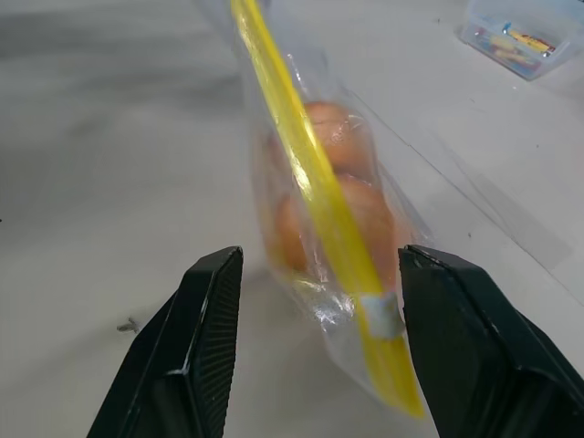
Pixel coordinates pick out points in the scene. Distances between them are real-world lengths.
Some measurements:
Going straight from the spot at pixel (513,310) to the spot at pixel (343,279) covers 3.8cm.
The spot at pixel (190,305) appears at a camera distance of 6.9cm.
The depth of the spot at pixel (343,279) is 9.2cm.
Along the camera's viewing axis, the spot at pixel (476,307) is 6.5cm out.
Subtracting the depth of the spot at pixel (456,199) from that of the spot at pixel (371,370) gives -14.0cm.
